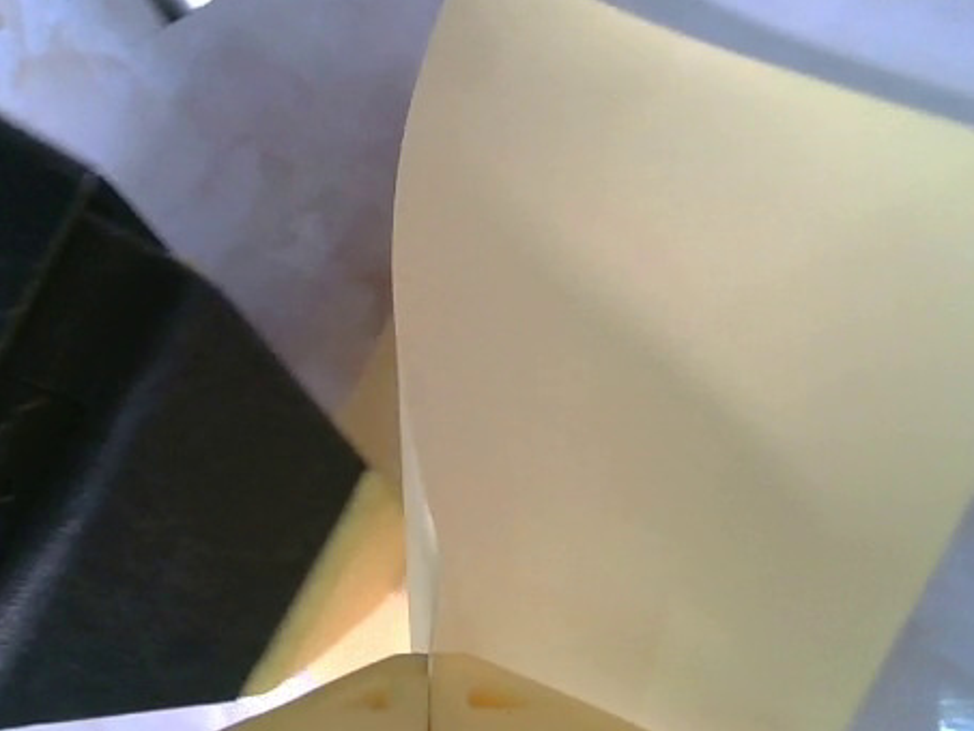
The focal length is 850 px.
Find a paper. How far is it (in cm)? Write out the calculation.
Pixel: (732, 310)
Opposite edges: (397, 234), (967, 503)
Apparent span = sqrt((967 - 397)**2 + (503 - 234)**2) = 630 px
Actual span ~ 10.1 cm
Depth = focal length * actual span / apparent span = 850 * 10.1 / 630 = 13.6 cm
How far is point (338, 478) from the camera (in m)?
0.113
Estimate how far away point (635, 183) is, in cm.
14.2
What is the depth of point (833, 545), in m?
0.126
